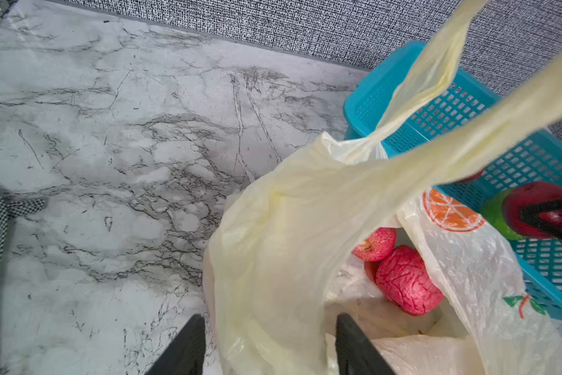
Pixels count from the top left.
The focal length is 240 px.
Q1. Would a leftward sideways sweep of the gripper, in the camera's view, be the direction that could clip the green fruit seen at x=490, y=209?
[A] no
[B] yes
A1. A

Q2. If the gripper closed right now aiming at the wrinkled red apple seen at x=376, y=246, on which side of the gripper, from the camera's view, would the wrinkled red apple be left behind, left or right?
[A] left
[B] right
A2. B

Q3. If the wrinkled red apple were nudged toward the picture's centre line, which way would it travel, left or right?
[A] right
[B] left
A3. B

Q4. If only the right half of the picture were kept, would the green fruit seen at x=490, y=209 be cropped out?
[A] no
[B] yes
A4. A

